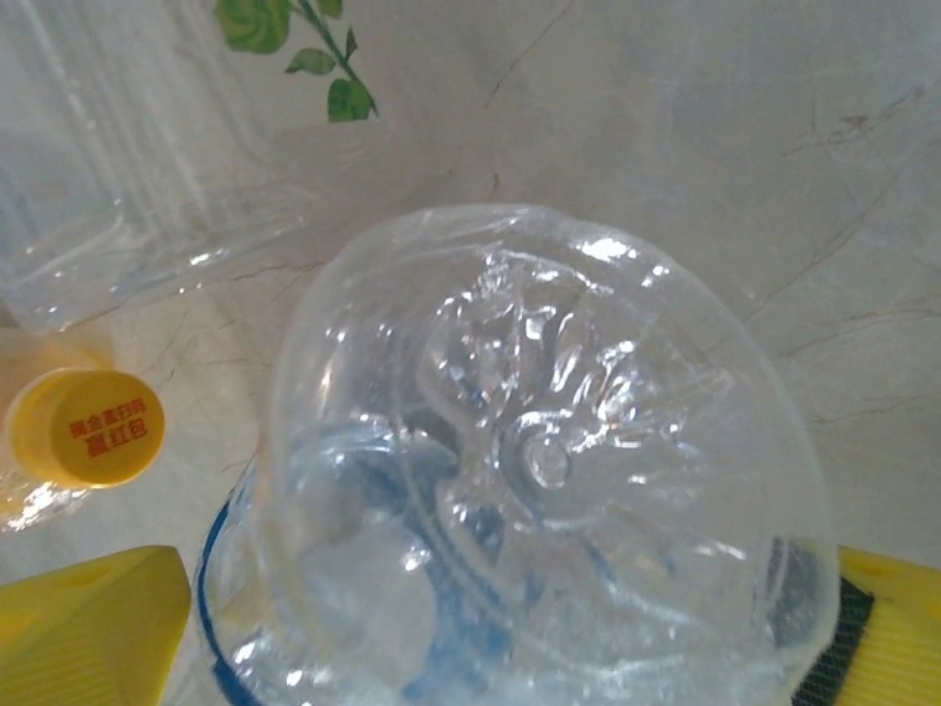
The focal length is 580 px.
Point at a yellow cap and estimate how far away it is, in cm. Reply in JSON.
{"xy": [86, 427], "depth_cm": 14.2}
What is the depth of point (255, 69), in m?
0.07
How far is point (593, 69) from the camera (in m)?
0.09
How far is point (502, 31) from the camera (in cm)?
9.5
